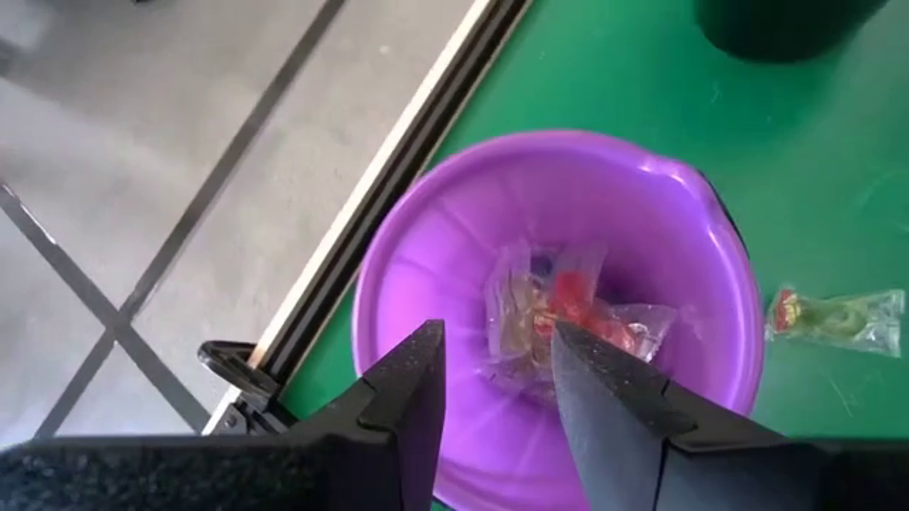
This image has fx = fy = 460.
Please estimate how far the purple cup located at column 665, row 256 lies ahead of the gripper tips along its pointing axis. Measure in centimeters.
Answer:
11.5cm
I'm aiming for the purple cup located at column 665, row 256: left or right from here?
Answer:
right
